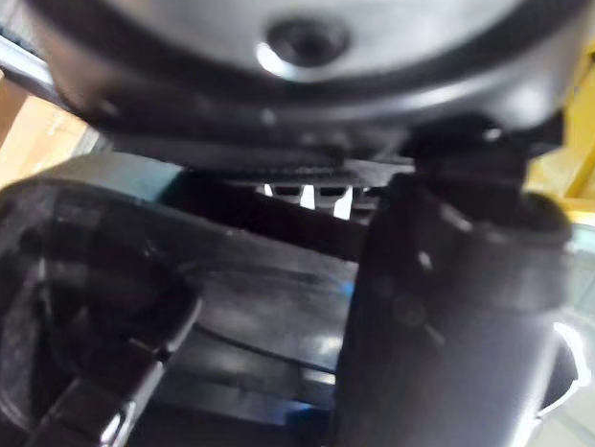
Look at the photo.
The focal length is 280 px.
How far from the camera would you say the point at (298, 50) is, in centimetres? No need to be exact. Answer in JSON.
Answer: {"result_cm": 4}
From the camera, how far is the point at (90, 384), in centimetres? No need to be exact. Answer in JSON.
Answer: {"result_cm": 8}
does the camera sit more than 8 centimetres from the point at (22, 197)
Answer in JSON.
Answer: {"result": true}
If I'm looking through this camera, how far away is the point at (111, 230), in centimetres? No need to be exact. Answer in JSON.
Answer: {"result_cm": 10}
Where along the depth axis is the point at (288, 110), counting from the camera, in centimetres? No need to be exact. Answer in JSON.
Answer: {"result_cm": 5}
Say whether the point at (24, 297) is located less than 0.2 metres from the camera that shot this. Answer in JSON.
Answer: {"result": true}
